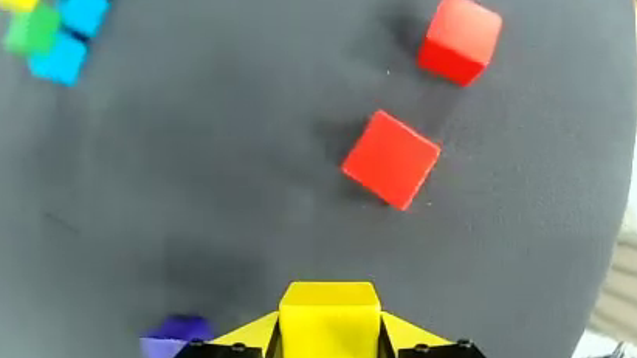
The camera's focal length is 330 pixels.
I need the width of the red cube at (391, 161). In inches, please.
About 1.2 inches.

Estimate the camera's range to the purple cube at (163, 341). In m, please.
Approximately 0.139 metres.

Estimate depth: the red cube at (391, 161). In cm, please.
The depth is 12.6 centimetres.

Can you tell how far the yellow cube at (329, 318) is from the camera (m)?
Looks like 0.095 metres.

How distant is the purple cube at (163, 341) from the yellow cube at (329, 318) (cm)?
~10.3 centimetres

